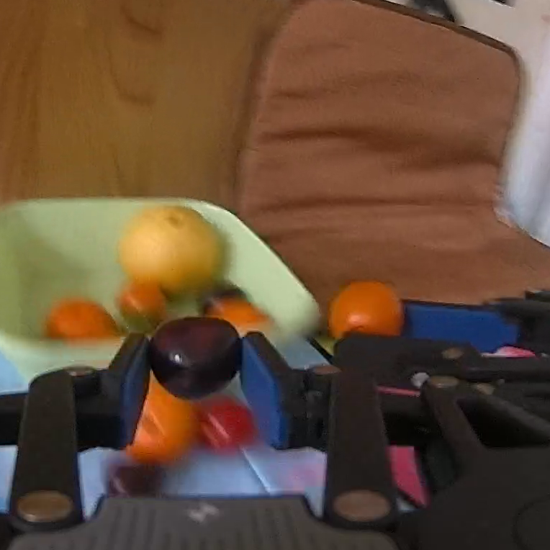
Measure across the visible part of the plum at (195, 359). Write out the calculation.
Real size ≈ 2.4 cm
Edge pixels: (195, 317), (195, 400)
Apparent size = 400 - 317 = 83 px
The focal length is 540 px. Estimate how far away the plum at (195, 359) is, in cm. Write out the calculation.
Distance = focal length × real size / apparent size = 540 × 2.4 / 83 = 15.6 cm
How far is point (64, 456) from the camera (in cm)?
7.2
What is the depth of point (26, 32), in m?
0.326
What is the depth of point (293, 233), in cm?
45.2
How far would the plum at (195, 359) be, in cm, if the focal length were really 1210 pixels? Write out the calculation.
Distance = focal length × real size / apparent size = 1210 × 2.4 / 83 = 35.0 cm
